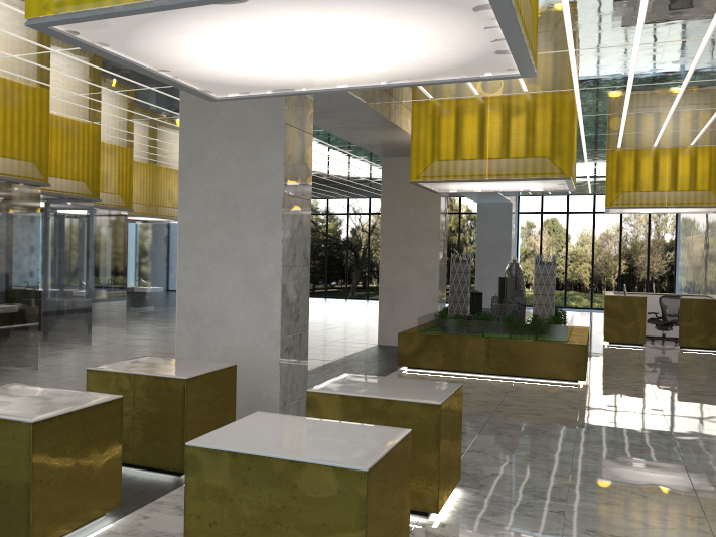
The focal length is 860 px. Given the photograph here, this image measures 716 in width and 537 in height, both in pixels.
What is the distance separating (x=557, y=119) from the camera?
63.1 feet

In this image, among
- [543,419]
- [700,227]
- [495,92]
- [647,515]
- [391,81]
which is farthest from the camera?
[700,227]

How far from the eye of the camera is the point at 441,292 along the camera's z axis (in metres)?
26.2

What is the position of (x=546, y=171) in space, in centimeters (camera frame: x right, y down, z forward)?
(360, -195, 1929)

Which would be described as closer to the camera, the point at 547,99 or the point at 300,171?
the point at 300,171

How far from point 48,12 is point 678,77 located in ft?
48.3

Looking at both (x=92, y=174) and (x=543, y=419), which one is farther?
(x=92, y=174)

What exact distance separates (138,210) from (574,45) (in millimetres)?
19263

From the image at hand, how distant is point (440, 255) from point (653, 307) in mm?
9760

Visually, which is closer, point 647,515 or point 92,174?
point 647,515

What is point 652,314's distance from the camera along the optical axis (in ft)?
106

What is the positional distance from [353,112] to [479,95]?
3129 millimetres

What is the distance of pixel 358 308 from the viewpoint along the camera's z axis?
43.4 metres

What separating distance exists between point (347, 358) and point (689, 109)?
30.2ft

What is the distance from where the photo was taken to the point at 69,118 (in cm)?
2056

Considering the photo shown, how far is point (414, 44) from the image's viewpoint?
7.03 m

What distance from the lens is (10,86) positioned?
15604 mm

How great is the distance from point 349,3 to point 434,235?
20066 millimetres

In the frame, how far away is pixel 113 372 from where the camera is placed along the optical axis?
9541mm

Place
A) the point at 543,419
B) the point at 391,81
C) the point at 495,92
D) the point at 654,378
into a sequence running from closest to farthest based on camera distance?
1. the point at 391,81
2. the point at 543,419
3. the point at 495,92
4. the point at 654,378

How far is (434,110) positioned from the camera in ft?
64.8

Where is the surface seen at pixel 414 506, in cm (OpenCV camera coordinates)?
(49, 228, 880)

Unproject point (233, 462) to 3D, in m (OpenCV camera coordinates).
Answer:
(-0.85, 1.36, 6.03)
